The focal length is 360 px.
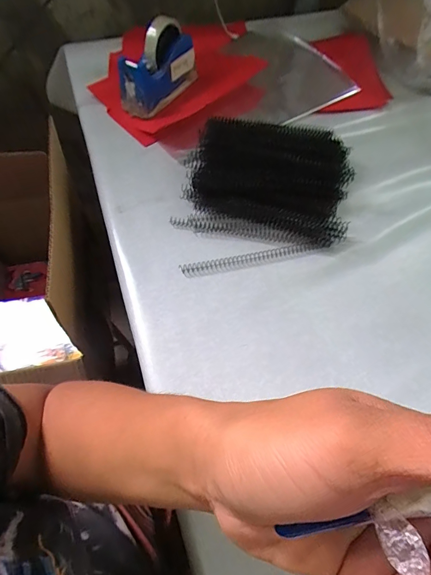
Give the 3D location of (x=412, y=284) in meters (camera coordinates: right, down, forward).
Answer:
(0.264, -0.005, 0.482)

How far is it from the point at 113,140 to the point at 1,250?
395mm

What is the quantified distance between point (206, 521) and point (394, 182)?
560mm

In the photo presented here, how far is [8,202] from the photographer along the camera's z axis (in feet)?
2.118

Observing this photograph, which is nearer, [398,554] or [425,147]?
[398,554]

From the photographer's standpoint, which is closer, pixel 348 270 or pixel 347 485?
pixel 347 485

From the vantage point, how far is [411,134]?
653mm

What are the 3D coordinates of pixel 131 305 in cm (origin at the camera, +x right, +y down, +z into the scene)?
(-10.4, 2.2, 44.5)

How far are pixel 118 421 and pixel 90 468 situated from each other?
38mm

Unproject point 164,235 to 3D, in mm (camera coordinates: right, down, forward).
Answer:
(-72, -75, 514)

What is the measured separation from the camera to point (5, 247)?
2.549 feet

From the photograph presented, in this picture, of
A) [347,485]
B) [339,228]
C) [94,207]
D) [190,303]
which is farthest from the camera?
[94,207]

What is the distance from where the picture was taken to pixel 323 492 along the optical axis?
0.103m

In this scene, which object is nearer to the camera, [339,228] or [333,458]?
[333,458]

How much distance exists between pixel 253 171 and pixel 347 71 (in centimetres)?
38.1

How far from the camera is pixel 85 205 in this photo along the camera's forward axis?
3.482 ft

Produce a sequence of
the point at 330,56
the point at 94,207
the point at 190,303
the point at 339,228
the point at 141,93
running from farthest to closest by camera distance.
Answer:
the point at 94,207, the point at 330,56, the point at 141,93, the point at 339,228, the point at 190,303

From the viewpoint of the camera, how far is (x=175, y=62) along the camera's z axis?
0.630 metres

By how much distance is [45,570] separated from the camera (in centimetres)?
21.3

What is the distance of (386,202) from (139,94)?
17.33 inches

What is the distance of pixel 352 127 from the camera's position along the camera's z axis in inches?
24.81

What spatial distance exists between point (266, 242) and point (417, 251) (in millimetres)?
212

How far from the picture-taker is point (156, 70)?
0.615 meters
